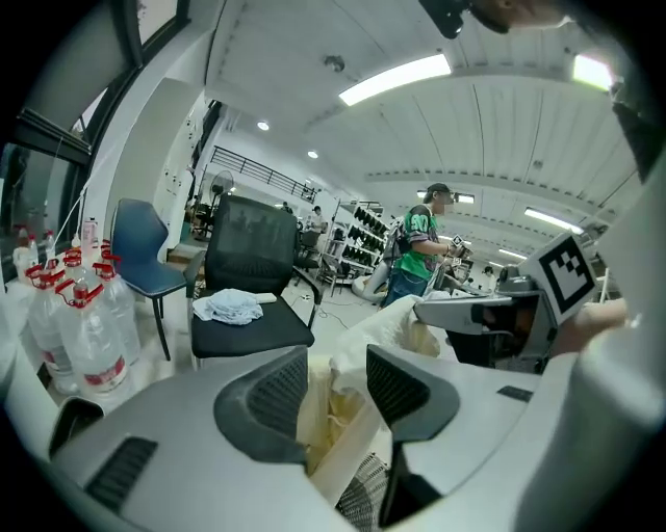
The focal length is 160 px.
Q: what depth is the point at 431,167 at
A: 8.0 ft, roughly.
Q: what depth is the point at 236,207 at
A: 2.5 ft, roughly.
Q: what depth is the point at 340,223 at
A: 11.5 ft, roughly.
